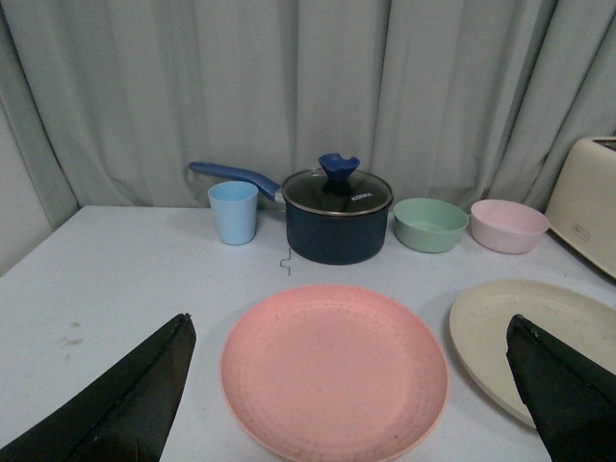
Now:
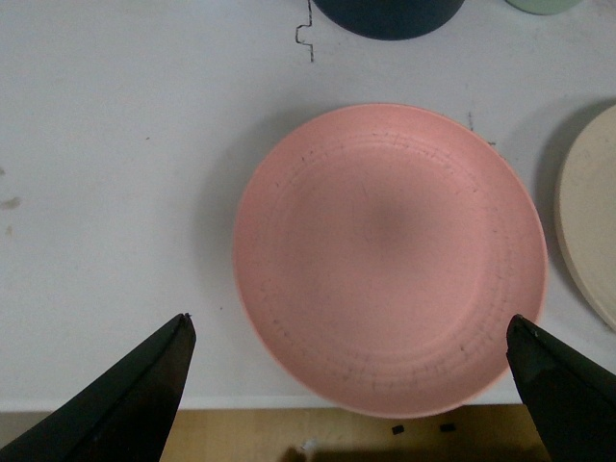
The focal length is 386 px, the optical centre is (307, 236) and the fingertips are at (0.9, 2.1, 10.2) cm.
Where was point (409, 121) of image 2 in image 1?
[349, 295]
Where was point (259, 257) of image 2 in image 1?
[238, 371]
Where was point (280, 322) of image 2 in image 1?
[248, 412]
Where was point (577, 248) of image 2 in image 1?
[480, 370]
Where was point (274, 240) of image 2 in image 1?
[251, 361]
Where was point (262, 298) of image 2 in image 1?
[237, 395]
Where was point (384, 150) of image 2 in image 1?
[332, 313]
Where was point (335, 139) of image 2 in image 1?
[299, 306]
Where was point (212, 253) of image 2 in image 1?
[205, 374]
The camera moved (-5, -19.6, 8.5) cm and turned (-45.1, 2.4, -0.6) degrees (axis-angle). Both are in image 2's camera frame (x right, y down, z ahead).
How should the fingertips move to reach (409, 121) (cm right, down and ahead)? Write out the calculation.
Same point in image 1: (349, 295)
Lens distortion: small
With the camera's turn undone = (349, 295) rotated by (45.1, -2.4, 0.6) degrees = (341, -48)
Shift in y = -48 - 121 = -169 px
Pixels from centre = -48 - 236 = -284 px
Depth = (focal length * move down - pixels from centre * move ahead) / shift = (386 * (-19.6) - (-284) * 8.5) / (-169) = (-7565.6 - (-2414)) / (-169) = -5151.6 / (-169) = 30.5 cm
Right of the camera = (x - centre x) * depth / focal length = (409 - 307) * 30.5 / 386 = 8.1 cm
Down from the camera = (y - centre y) * depth / focal length = (121 - 236) * 30.5 / 386 = -9.1 cm
Offset = (right, down, depth) - fingertips = (8.1, -9.1, 30.5) - (0.9, 2.1, 10.2) = (7.2, -11.2, 20.3) cm
Between the fingers? no
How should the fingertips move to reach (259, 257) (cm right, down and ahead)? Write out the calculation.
Same point in image 1: (238, 371)
Lens distortion: small
With the camera's turn undone = (238, 371) rotated by (45.1, -2.4, 0.6) degrees = (217, 48)
Shift in y = 48 - 257 = -209 px
Pixels from centre = 48 - 236 = -188 px
Depth = (focal length * move down - pixels from centre * move ahead) / shift = (386 * (-19.6) - (-188) * 8.5) / (-209) = (-7565.6 - (-1598)) / (-209) = -5967.6 / (-209) = 28.6 cm
Right of the camera = (x - centre x) * depth / focal length = (259 - 307) * 28.6 / 386 = -3.6 cm
Down from the camera = (y - centre y) * depth / focal length = (257 - 236) * 28.6 / 386 = 1.6 cm
Offset = (right, down, depth) - fingertips = (-3.6, 1.6, 28.6) - (0.9, 2.1, 10.2) = (-4.5, -0.5, 18.4) cm
Between the fingers? no
